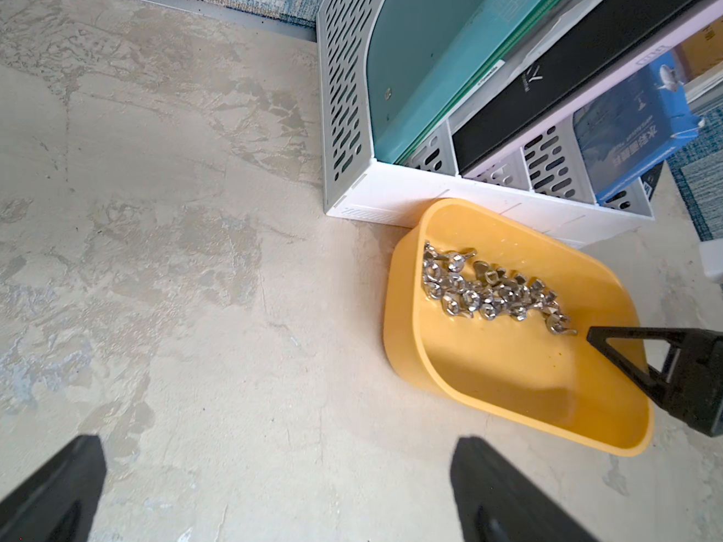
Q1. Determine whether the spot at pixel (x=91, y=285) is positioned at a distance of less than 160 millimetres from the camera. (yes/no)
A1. no

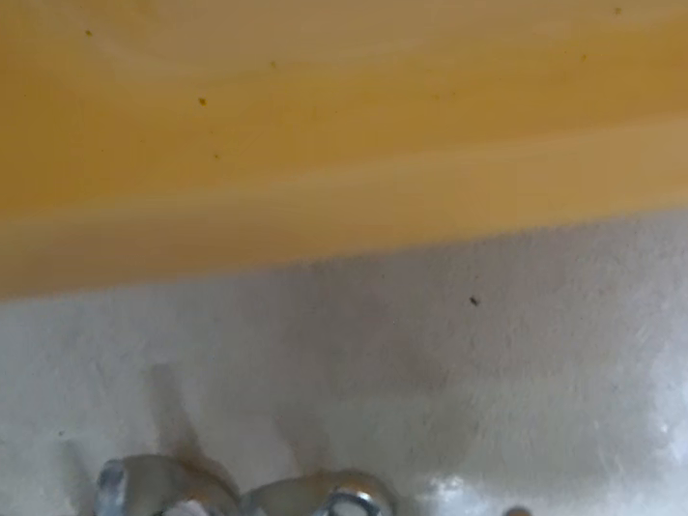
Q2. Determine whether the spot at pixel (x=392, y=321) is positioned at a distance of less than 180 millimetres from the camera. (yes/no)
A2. yes

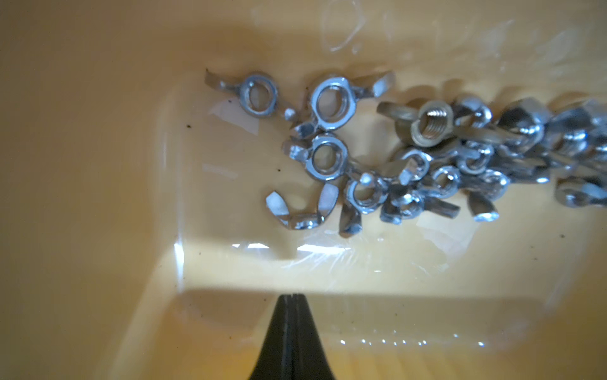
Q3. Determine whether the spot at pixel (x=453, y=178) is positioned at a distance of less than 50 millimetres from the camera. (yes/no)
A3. no

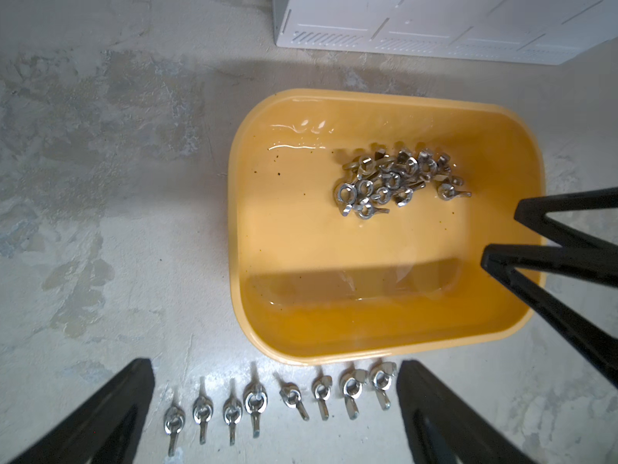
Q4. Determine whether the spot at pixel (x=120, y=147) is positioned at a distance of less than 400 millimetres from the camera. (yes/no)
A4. yes

